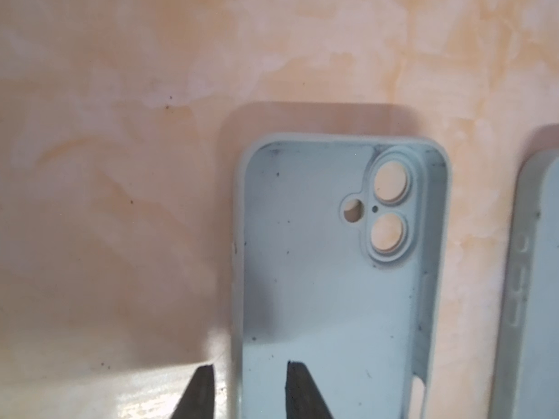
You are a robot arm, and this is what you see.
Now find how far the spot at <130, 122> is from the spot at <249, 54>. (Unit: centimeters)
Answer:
~3.9 centimeters
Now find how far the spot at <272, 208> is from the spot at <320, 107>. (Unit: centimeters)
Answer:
~3.4 centimeters
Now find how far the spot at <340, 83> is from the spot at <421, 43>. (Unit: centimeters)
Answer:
~3.3 centimeters
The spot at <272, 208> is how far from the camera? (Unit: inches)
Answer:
3.8 inches, roughly.
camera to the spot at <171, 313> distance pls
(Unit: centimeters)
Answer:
The depth is 9.4 centimeters.
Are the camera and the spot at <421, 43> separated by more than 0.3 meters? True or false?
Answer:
false
